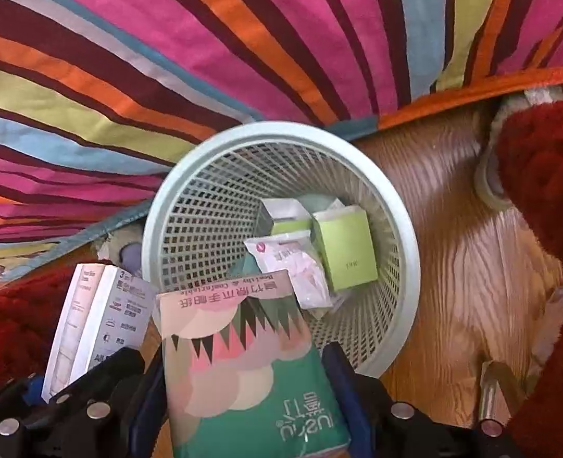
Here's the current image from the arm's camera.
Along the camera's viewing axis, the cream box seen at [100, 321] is 4.9 in out.
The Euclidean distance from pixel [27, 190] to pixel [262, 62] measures 9.2 in.
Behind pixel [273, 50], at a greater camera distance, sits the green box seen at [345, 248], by 6.9 in.
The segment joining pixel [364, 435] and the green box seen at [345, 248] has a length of 11.3 in.
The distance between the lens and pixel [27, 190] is 8.9 in.
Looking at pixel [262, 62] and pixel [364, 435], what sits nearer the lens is pixel [364, 435].
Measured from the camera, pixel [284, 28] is 6.2 in away.
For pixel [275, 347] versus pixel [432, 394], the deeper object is pixel [432, 394].
